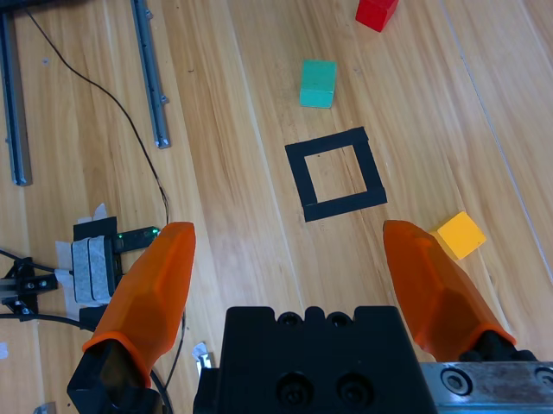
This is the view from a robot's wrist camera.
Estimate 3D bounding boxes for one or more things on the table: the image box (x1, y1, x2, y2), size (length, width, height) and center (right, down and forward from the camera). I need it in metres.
green cube: [300, 60, 337, 109], [0.045, 0.040, 0.040], [0.051, -0.149, 0.423] m

